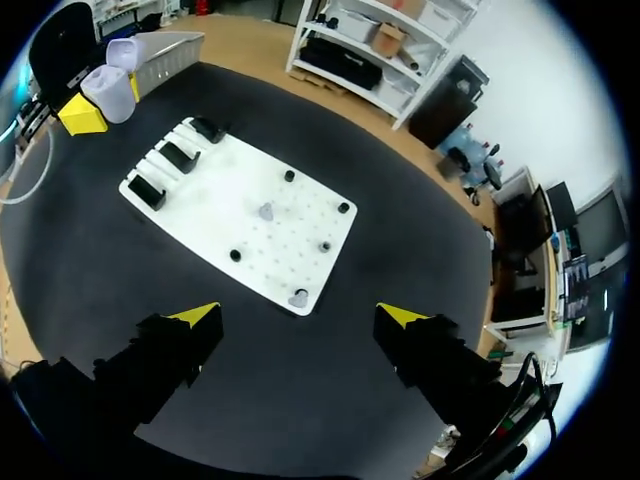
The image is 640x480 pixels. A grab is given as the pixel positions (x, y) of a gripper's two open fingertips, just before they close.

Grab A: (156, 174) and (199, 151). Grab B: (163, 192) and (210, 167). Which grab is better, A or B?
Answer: A

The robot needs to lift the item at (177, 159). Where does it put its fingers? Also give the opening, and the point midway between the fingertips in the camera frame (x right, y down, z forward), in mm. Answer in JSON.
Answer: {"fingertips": [[170, 175], [191, 152]], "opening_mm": 43, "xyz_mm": [-162, -91, 229]}

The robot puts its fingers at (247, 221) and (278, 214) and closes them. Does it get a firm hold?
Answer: Yes

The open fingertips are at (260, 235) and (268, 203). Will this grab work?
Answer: Yes

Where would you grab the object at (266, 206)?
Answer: [[249, 222], [278, 217]]

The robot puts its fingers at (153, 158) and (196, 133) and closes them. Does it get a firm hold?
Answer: No

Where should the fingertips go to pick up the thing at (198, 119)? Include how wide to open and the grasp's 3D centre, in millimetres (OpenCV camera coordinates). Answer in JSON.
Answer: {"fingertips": [[197, 142], [218, 124]], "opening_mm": 44, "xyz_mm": [-140, -143, 254]}

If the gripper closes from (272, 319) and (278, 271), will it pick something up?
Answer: No

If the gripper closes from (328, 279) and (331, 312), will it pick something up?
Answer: No

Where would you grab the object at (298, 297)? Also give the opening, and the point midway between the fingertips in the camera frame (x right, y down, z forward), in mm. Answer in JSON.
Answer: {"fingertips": [[291, 283], [295, 317]], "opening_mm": 37, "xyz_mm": [-14, 70, 213]}

